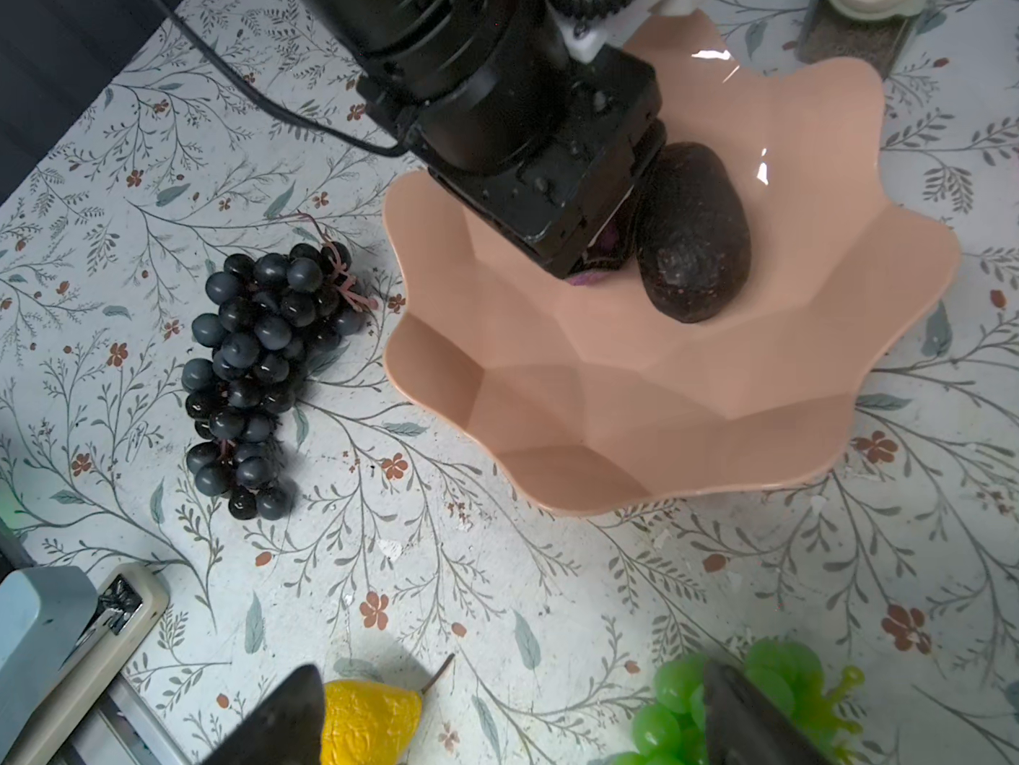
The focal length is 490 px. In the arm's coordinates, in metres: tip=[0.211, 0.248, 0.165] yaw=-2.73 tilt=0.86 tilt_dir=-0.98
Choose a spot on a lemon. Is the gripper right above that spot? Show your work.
Lemon: pixel (371, 711)
Where the gripper would land: (579, 649)
Gap right in the image ~ -0.089 m
Gap up in the image ~ -0.021 m
Image right, in the arm's axes = (cos(yaw), sin(yaw)) = (cos(-2.73), sin(-2.73)) = (-0.916, -0.400)
Image up, in the arm's axes = (-sin(yaw), cos(yaw)) = (0.400, -0.916)
Move = gap right * image right + gap up * image up = -0.089 * (-0.916, -0.400) + (-0.021) * (0.400, -0.916) = (0.073, 0.055) m
Goal = tip + move = (0.211, 0.248) + (0.073, 0.055) = (0.284, 0.303) m
Distance to move = sqrt(0.073**2 + 0.055**2) = 0.091 m
Lined up (within 0.02 m)? 0.091 >= 0.02, so no
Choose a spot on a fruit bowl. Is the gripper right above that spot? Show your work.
Fruit bowl: pixel (621, 407)
Where the gripper would land: (579, 649)
Gap right in the image ~ 0.030 m
Gap up in the image ~ 0.108 m
Image right, in the arm's axes = (cos(yaw), sin(yaw)) = (cos(-2.73), sin(-2.73)) = (-0.916, -0.400)
Image up, in the arm's axes = (-sin(yaw), cos(yaw)) = (0.400, -0.916)
Move = gap right * image right + gap up * image up = 0.030 * (-0.916, -0.400) + 0.108 * (0.400, -0.916) = (0.016, -0.111) m
Goal = tip + move = (0.211, 0.248) + (0.016, -0.111) = (0.227, 0.137) m
Distance to move = sqrt(0.016**2 + (-0.111)**2) = 0.112 m
Lined up (within 0.02 m)? 0.112 >= 0.02, so no
